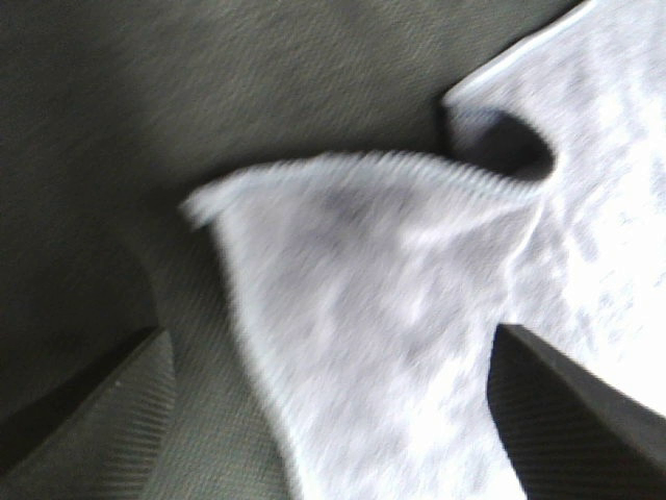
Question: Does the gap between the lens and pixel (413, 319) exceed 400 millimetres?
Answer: No

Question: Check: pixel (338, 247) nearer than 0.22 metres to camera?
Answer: Yes

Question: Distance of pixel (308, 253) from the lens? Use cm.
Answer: That's 15.0 centimetres.

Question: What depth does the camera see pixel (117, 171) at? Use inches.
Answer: Approximately 4.8 inches.

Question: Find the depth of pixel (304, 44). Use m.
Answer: Its depth is about 0.141 metres.

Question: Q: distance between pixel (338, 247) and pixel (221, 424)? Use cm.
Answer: Close to 6.0 centimetres.

